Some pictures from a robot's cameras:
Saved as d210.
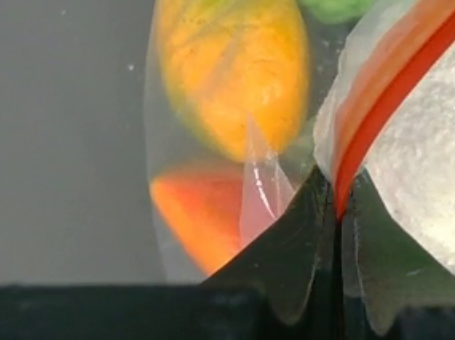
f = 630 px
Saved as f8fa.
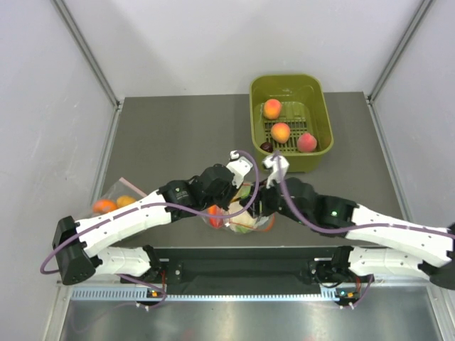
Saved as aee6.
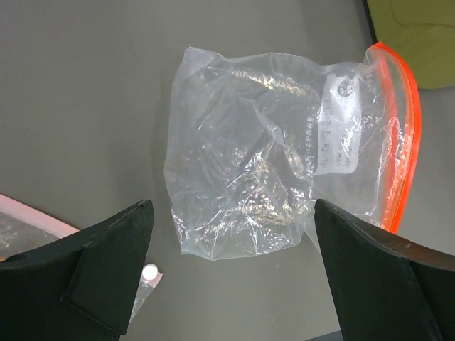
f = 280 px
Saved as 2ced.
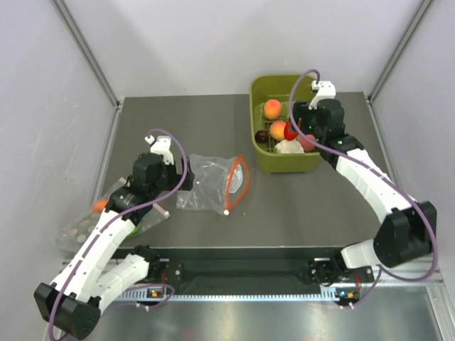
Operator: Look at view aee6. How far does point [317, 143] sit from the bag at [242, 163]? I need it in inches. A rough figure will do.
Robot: Estimated: 4 in.
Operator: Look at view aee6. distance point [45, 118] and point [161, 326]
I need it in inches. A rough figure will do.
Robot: Roughly 10 in.
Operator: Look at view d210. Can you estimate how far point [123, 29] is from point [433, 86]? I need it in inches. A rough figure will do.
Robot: Straight line: 7 in.
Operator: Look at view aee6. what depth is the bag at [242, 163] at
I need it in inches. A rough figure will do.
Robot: Looks like 13 in.
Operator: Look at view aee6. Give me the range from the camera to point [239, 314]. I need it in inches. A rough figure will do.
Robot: Around 12 in.
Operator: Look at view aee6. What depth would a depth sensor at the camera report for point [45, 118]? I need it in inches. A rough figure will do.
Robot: Around 12 in.
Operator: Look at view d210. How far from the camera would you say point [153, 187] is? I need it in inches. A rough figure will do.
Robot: Roughly 13 in from the viewpoint.
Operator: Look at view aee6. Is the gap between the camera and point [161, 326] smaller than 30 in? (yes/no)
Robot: Yes.
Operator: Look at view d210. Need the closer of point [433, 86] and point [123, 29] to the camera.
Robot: Going with point [433, 86].
